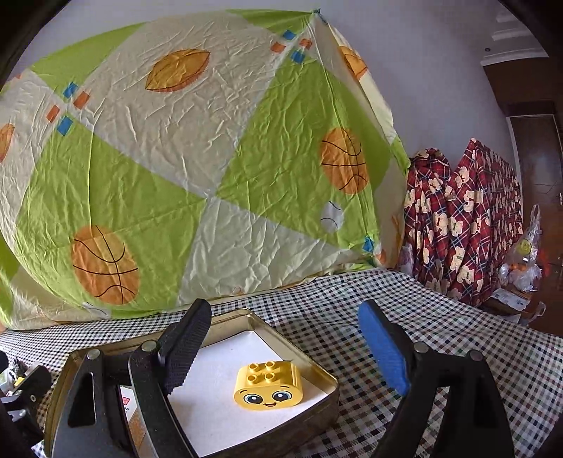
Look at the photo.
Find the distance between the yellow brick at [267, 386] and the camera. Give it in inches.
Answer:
It's about 6.1 in away.
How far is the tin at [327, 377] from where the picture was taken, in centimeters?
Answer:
I'd say 15.9 cm.
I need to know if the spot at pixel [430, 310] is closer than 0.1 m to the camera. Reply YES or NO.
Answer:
NO
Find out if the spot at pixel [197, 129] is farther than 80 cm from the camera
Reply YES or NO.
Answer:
NO
